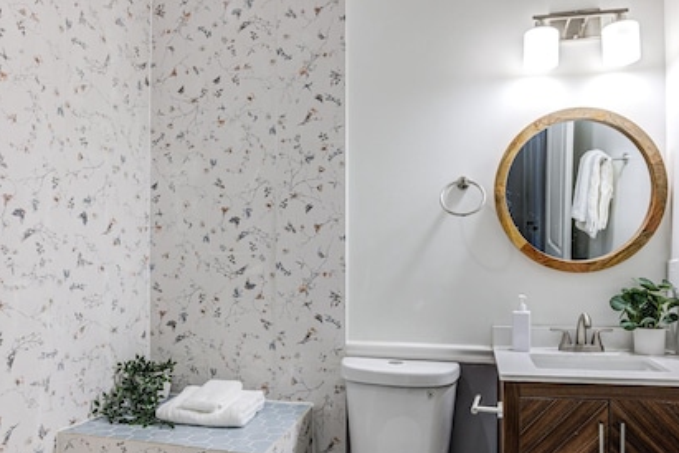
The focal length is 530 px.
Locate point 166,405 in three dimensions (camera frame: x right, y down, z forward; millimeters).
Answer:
(-674, 697, 2012)

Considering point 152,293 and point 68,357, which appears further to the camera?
point 152,293

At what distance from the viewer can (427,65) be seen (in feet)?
7.38

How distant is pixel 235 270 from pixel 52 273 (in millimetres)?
731

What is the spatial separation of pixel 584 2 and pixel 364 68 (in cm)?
89

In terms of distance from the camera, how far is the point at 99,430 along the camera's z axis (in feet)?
6.19

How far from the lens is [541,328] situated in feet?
6.86

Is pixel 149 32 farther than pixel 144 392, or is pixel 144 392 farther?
pixel 149 32

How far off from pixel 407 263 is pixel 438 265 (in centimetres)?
13

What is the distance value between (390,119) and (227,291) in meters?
1.03

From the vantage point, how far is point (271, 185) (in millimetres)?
2317

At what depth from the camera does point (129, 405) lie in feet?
6.82

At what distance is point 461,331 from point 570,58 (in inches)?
45.8

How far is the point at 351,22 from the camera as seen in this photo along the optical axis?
2326mm

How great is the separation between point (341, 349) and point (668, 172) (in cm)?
145

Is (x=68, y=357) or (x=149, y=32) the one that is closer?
(x=68, y=357)

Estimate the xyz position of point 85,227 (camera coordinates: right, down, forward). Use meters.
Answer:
(-0.97, 0.01, 2.02)

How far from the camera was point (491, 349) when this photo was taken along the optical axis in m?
2.09

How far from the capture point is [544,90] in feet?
7.09

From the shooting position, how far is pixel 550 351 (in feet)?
6.65

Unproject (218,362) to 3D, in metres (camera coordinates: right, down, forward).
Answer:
(-0.54, 0.61, 2.33)
